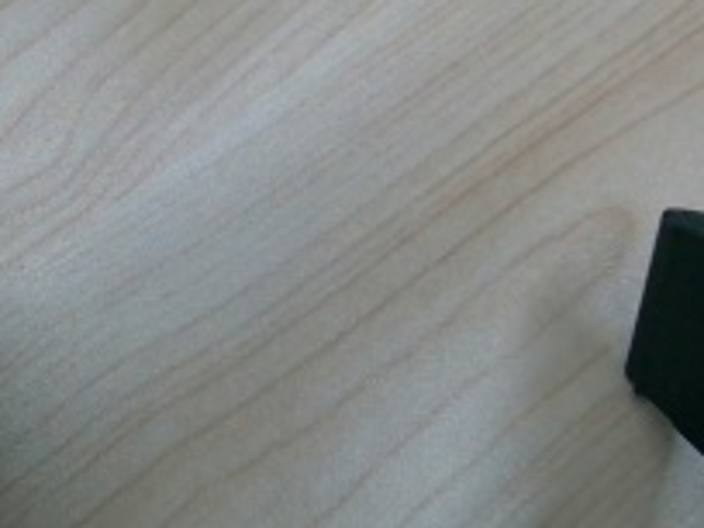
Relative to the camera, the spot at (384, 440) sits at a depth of 97 millimeters.
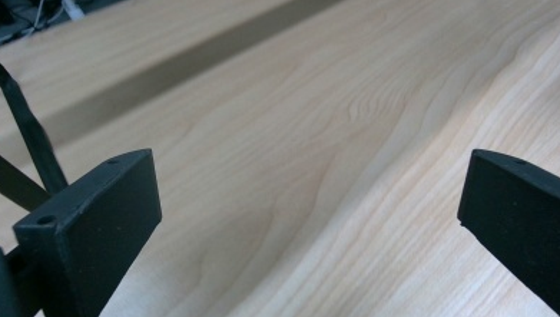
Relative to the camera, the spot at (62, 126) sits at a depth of 217 millimeters.
